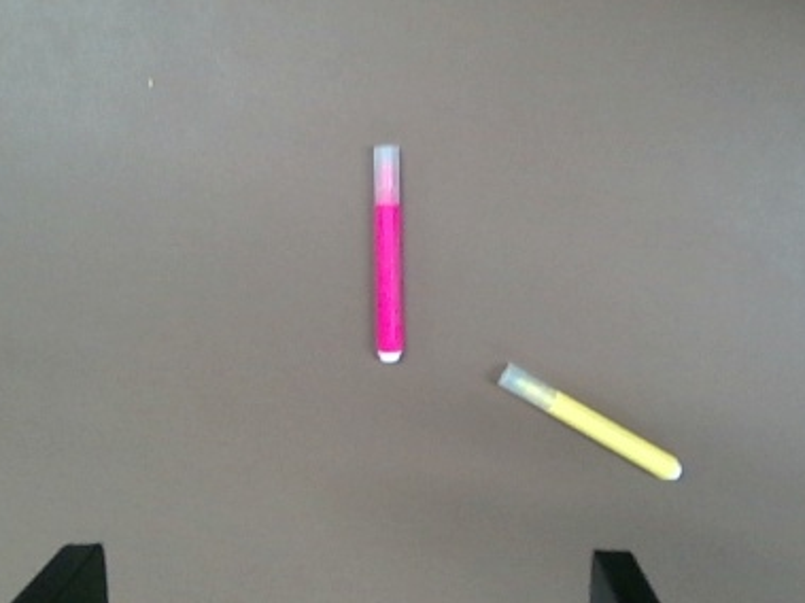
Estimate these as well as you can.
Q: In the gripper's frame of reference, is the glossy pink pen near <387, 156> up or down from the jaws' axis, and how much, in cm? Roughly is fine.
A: 9 centimetres up
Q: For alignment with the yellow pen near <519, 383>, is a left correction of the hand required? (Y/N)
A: N
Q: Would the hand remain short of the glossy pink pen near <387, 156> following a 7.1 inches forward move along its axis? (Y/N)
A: Y
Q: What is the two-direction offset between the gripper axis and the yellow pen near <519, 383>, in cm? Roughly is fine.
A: 8 centimetres right, 5 centimetres down
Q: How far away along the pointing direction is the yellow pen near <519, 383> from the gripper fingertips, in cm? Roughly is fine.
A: Roughly 35 centimetres
